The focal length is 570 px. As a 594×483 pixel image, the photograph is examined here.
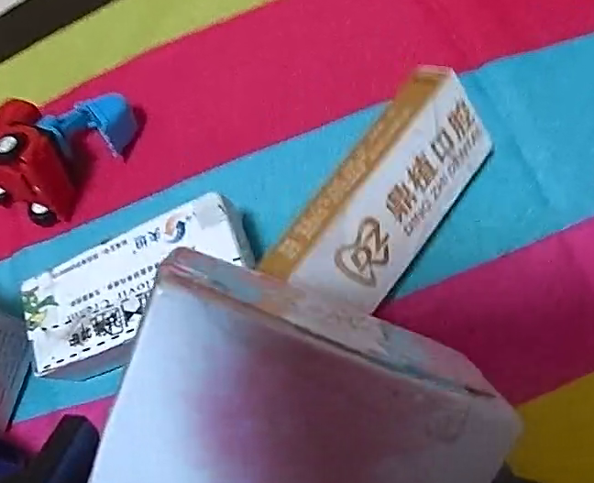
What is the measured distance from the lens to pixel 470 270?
159 millimetres

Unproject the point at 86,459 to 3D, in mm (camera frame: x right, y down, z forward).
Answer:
(-38, 40, 93)

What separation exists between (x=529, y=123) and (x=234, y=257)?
0.104 meters

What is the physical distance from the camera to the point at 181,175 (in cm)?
19.1

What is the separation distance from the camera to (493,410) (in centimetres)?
8.4

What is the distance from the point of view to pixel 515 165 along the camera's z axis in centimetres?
16.7

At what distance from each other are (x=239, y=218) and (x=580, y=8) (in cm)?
15.0

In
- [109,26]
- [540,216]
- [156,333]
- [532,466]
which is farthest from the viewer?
[109,26]

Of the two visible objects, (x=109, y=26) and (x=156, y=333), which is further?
(x=109, y=26)

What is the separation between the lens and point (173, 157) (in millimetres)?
194

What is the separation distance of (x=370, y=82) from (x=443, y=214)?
0.191 feet

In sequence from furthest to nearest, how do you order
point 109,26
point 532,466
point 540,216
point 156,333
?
point 109,26
point 540,216
point 532,466
point 156,333

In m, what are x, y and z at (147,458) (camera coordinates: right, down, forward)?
(-0.023, 0.034, 0.081)

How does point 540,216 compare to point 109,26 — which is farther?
point 109,26

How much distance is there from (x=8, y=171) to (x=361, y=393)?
0.152 metres

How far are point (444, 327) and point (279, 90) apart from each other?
9.9 cm

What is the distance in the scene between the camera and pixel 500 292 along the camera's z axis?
155 millimetres

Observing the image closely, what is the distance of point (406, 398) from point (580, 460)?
0.089 m

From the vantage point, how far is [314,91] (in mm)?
191

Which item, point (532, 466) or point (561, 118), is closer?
point (532, 466)

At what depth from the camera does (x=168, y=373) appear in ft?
0.262

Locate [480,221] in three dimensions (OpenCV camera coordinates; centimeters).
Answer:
(5.5, -0.6, 16.3)

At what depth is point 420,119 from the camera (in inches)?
5.83
